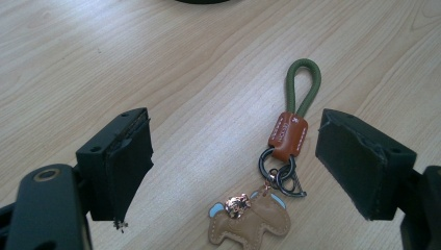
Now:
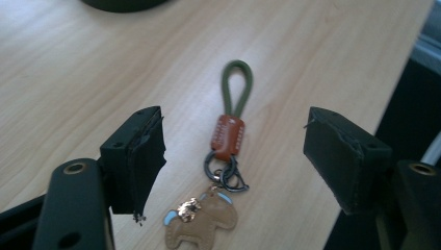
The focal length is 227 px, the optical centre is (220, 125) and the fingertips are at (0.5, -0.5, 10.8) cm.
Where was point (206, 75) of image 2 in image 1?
[270, 71]
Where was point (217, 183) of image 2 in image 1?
[272, 183]
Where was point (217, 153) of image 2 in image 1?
[275, 151]
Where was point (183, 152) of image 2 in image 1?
[237, 145]
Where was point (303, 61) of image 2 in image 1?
[380, 69]
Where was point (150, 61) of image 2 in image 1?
[214, 51]
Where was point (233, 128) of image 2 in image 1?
[296, 128]
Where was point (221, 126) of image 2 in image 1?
[282, 124]
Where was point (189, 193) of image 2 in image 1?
[239, 188]
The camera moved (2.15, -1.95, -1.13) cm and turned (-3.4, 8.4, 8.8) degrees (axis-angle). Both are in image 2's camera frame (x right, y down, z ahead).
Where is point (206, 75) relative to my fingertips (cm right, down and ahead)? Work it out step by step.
Match in image 1: (270, 71)
Lens distortion: small
Without the rotation = (270, 71) rotated by (3.4, -8.4, -8.8) degrees = (227, 53)
Shift in y = 53 - 75 = -22 px
Pixels from centre = 53 - 125 = -72 px
Depth = (focal length * move down - pixels from centre * move ahead) / shift = (227 * (-1.95) - (-72) * (-1.13)) / (-22) = (-442.65 - 81.36) / (-22) = -524.01 / (-22) = 23.8 cm
Right of the camera = (x - centre x) * depth / focal length = (206 - 220) * 23.8 / 227 = -1.5 cm
Down from the camera = (y - centre y) * depth / focal length = (75 - 125) * 23.8 / 227 = -5.2 cm
Offset = (right, down, depth) - fingertips = (-1.5, -5.2, 23.8) - (0.5, -0.5, 10.8) = (-2.0, -4.7, 13.0) cm
Between the fingers? no
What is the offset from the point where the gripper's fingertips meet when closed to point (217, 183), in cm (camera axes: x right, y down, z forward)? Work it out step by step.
Match in image 1: (272, 183)
Lens distortion: small
Without the rotation = (272, 183) rotated by (3.4, -8.4, -8.8) degrees = (244, 162)
Shift in x = 244 - 217 = 27 px
Pixels from centre = 244 - 220 = 24 px
Depth = (focal length * move right - pixels from centre * move ahead) / shift = (227 * 2.15 - 24 * (-1.13)) / 27 = (488.05 - (-27.12)) / 27 = 515.17 / 27 = 19.1 cm
Right of the camera = (x - centre x) * depth / focal length = (217 - 220) * 19.1 / 227 = -0.3 cm
Down from the camera = (y - centre y) * depth / focal length = (183 - 125) * 19.1 / 227 = 4.9 cm
Offset = (right, down, depth) - fingertips = (-0.3, 4.9, 19.1) - (0.5, -0.5, 10.8) = (-0.8, 5.4, 8.3) cm
Between the fingers? no
